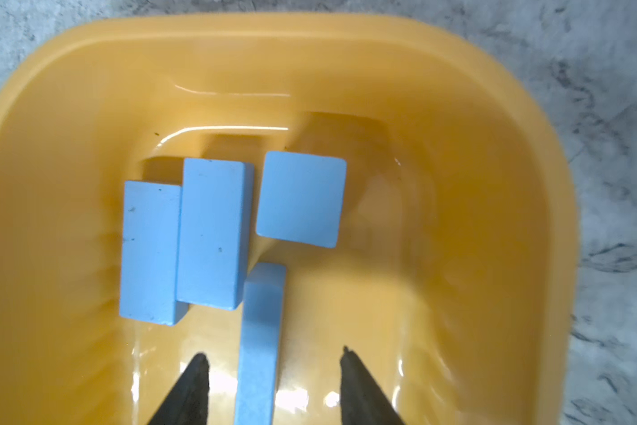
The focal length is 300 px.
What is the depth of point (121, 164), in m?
0.14
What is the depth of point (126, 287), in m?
0.14
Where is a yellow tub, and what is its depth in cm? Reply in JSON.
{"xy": [440, 288], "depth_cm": 11.7}
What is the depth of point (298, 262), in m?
0.14
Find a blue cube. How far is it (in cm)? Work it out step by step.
Pixel: (302, 180)
Edges: (260, 192), (342, 204)
Size in the image = sqrt((342 - 260)^2 + (204 - 192)^2) = 83 px
Real size: about 3.0 cm
Distance = focal length * real size / size in the image = 300 * 3.0 / 83 = 10.8 cm
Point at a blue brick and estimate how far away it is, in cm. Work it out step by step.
Pixel: (266, 279)
Edges: (239, 353), (277, 357)
Size in the image = sqrt((277 - 239)^2 + (357 - 353)^2) = 38 px
Real size: about 1.5 cm
Distance = focal length * real size / size in the image = 300 * 1.5 / 38 = 11.8 cm
